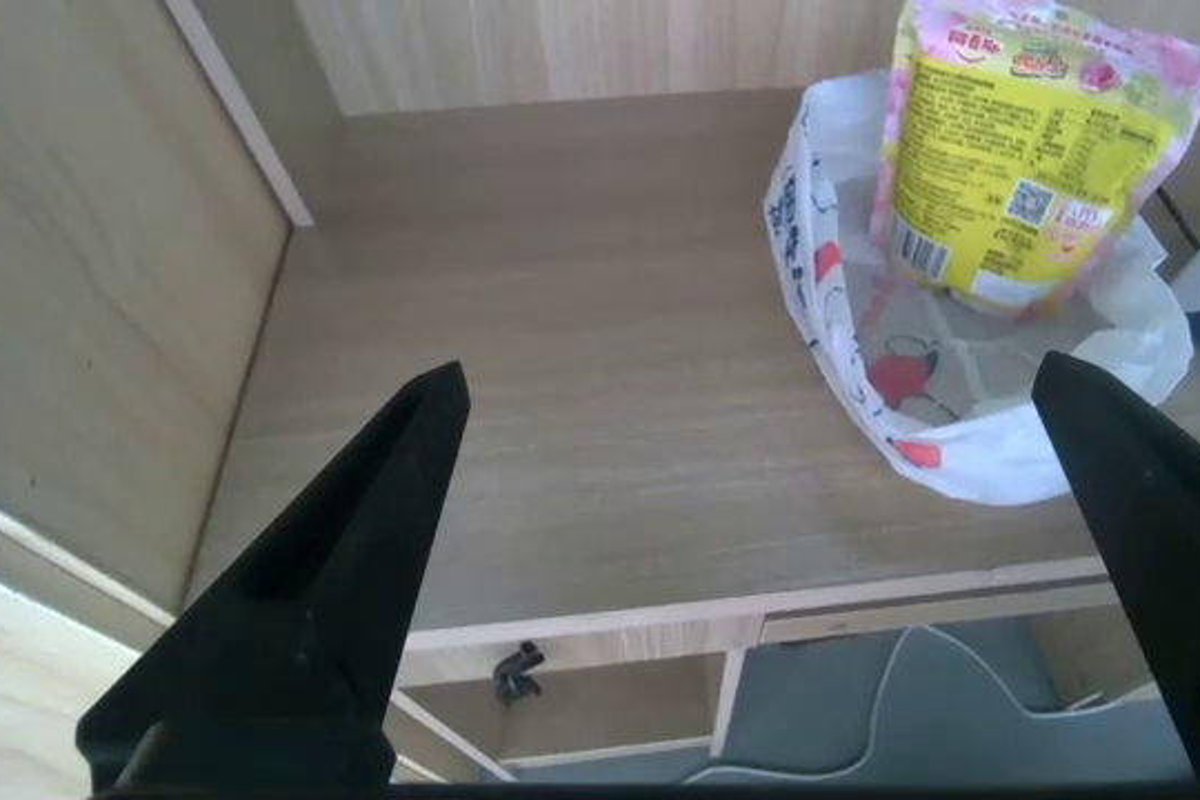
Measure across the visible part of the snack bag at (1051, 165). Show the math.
Actual size ~ 15.9 cm
Edges: (887, 117), (1149, 195)
Size in pixels = sqrt((1149 - 887)**2 + (195 - 117)**2) = 273 px
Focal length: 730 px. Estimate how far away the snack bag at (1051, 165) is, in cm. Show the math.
Depth = focal length * actual size / size in pixels = 730 * 15.9 / 273 = 42.5 cm
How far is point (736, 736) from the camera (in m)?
1.02
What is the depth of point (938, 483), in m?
0.41
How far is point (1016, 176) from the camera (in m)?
0.44
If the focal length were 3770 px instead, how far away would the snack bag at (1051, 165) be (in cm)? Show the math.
Depth = focal length * actual size / size in pixels = 3770 * 15.9 / 273 = 219.6 cm
